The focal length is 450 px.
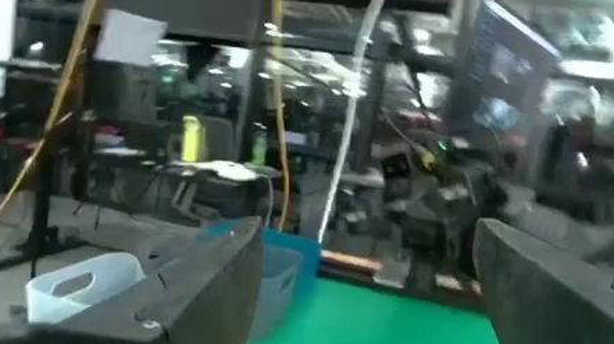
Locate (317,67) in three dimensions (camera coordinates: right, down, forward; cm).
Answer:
(8.6, -83.0, 354.0)

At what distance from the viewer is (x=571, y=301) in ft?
0.22

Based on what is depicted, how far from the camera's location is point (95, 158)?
2339 millimetres

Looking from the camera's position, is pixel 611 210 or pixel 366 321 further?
pixel 611 210

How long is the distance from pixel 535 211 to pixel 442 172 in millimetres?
842

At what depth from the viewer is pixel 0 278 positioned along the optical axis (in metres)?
2.60

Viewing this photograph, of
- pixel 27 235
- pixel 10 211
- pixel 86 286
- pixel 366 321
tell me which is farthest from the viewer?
pixel 10 211

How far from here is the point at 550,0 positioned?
322.8 cm

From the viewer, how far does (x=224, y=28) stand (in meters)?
3.49

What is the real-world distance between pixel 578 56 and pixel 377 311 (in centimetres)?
341.2

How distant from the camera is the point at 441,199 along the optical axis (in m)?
0.58

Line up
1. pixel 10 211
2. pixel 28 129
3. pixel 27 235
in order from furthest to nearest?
pixel 10 211, pixel 27 235, pixel 28 129

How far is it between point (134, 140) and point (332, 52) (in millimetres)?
1656

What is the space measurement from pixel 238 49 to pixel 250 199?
1.59 metres

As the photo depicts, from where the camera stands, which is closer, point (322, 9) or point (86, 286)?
point (86, 286)

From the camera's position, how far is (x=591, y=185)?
3.44 metres

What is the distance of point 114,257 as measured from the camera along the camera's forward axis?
54.7cm

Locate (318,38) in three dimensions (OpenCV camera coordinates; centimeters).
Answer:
(9.5, -104.6, 348.4)

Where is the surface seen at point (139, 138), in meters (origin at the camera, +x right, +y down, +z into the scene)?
(-0.928, -0.191, 2.549)

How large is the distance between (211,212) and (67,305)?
287.5cm

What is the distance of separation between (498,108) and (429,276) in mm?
711

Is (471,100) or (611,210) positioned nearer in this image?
(471,100)

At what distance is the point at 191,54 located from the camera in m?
3.65
